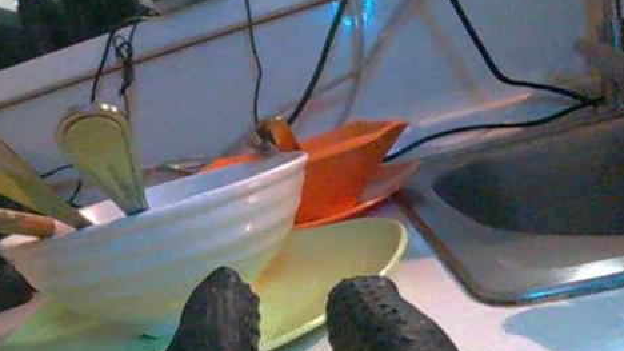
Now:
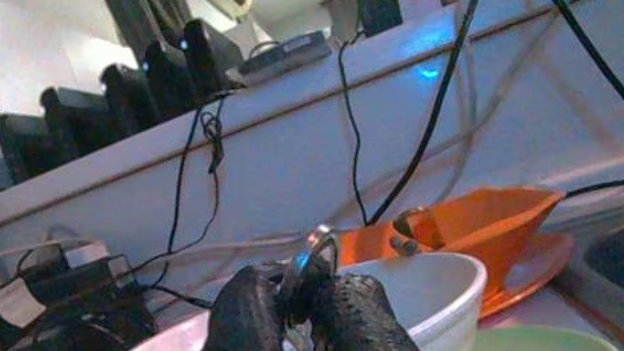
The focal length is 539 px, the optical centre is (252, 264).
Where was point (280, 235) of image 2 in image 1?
[186, 160]
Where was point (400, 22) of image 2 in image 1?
out of view
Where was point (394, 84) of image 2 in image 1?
[293, 23]
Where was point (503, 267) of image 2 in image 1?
[357, 179]
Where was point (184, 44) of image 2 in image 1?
out of view
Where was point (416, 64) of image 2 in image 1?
[315, 6]
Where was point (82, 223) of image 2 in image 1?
out of view
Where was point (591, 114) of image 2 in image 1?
[459, 64]
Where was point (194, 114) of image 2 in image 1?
[107, 37]
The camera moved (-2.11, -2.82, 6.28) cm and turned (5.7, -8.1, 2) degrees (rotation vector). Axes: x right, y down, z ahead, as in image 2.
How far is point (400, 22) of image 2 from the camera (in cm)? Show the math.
In image 1: out of view, so can't triangulate
Estimated depth ≈ 58.8 cm
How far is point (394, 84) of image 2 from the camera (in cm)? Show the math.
In image 1: (293, 23)
Lens distortion: small
Corrected for the turn = (293, 23) rotated by (-5.7, 8.1, -2) degrees = (360, 78)
Parallax in x = 360 - 394 = -34 px
Pixels from centre = 360 - 252 = 108 px
Depth = (focal length × move right - pixels from centre × move ahead) / parallax = (539 × (-2.11) - 108 × 6.28) / (-34) = (-1137.29 - 678.24) / (-34) = -1815.53 / (-34) = 53.4 cm
